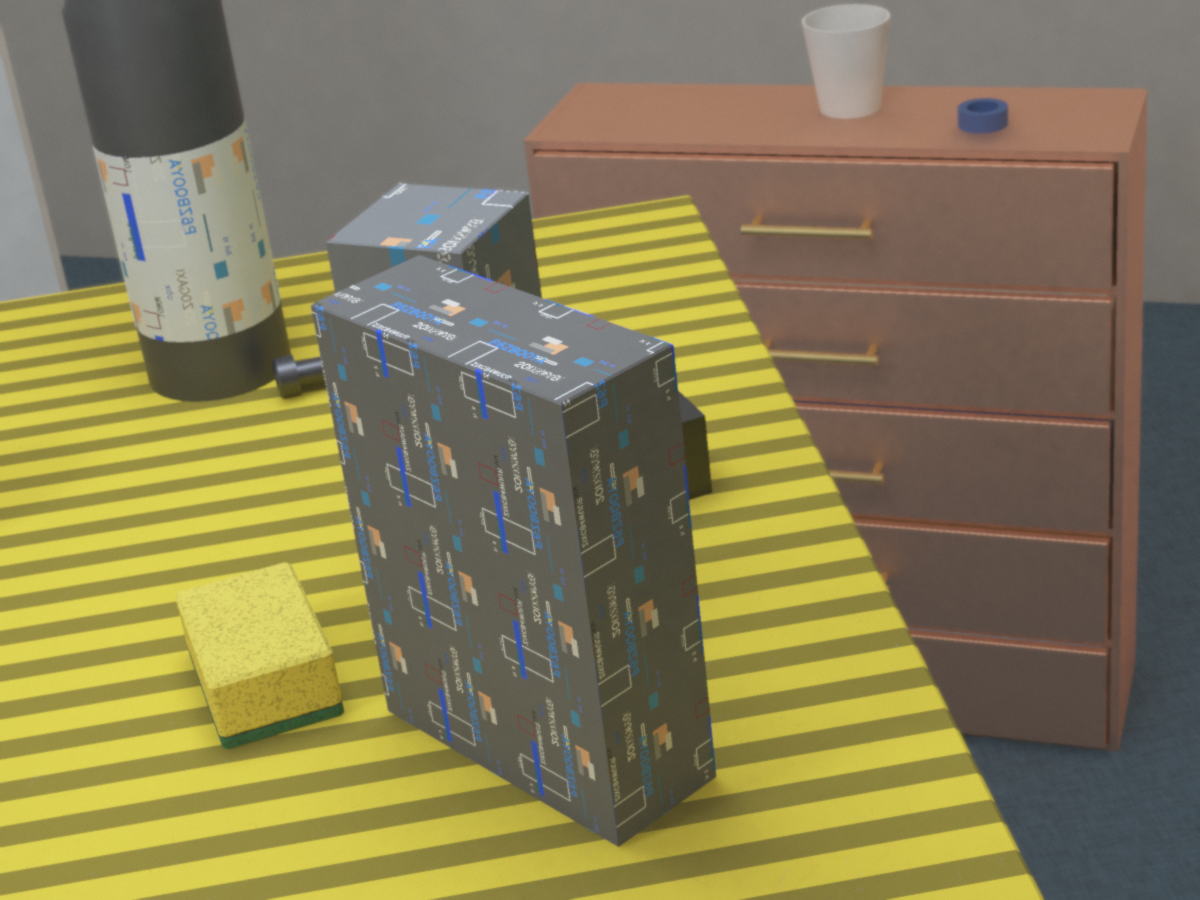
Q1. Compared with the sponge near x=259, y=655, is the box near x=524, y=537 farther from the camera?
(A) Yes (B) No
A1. (B)

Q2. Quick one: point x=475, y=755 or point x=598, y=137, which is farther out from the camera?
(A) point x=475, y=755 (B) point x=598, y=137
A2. (B)

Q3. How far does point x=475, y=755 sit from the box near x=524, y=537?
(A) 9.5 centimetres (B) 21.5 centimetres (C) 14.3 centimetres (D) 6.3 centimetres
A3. (C)

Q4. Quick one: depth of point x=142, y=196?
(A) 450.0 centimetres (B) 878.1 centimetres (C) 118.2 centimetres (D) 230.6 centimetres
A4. (C)

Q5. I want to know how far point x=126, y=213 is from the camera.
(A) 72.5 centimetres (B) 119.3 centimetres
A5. (B)

